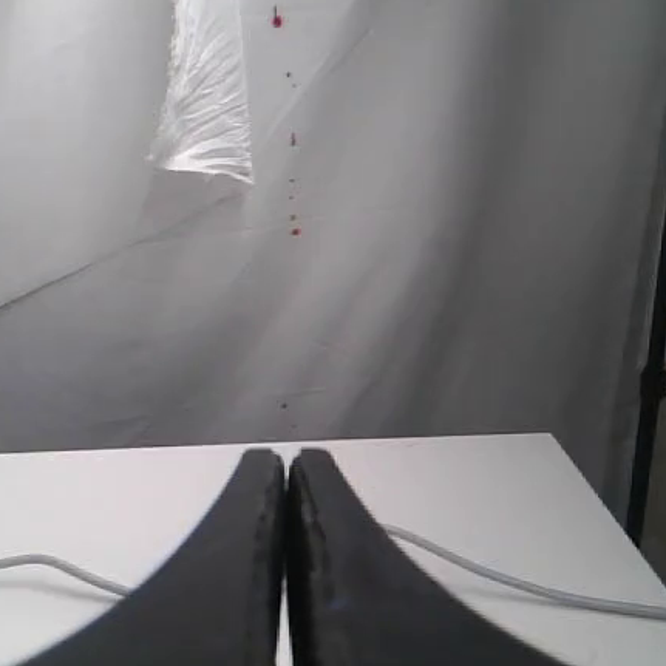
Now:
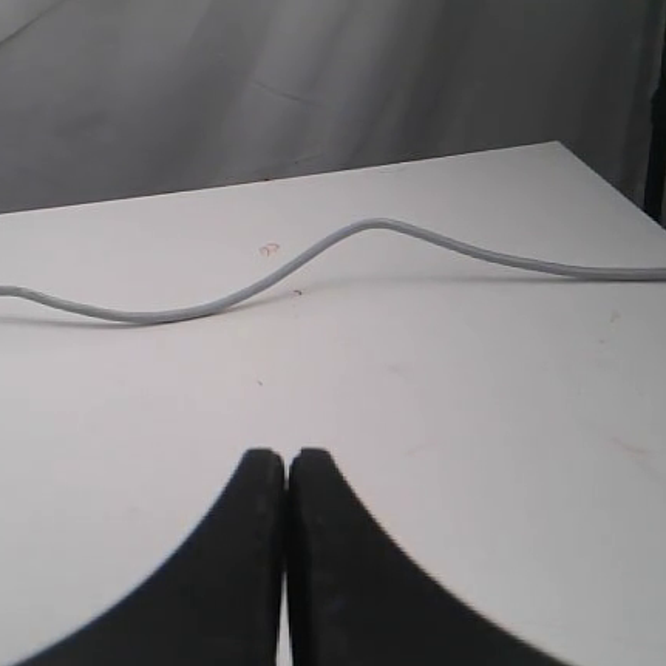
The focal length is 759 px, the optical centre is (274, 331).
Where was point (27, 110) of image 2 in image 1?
[74, 333]
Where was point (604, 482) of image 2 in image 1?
out of view
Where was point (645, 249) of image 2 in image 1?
[626, 578]
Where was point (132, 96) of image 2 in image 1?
[170, 328]
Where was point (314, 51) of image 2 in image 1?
[337, 304]
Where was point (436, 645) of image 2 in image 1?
on the gripper
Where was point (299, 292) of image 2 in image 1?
hidden
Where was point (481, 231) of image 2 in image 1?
[477, 532]
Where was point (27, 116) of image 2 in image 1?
[73, 338]
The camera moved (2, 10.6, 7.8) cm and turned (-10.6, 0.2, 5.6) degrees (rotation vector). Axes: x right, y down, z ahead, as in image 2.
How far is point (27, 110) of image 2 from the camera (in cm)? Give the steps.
Same point in image 1: (74, 333)
Lens distortion: small
Without the rotation = (74, 333) rotated by (10.6, -0.2, -5.6) degrees = (62, 211)
Disparity in y = 211 - 110 = 101 px
Pixels from centre = 211 - 331 = -120 px
Depth = (focal length × move down - pixels from centre × move ahead) / disparity = (759 × 10.6 - (-120) × 7.8) / 101 = (8045.4 - (-936)) / 101 = 8981.4 / 101 = 88.9 cm
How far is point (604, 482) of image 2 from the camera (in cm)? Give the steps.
Same point in image 1: out of view, so can't triangulate
Depth by eye ≈ 35.8 cm
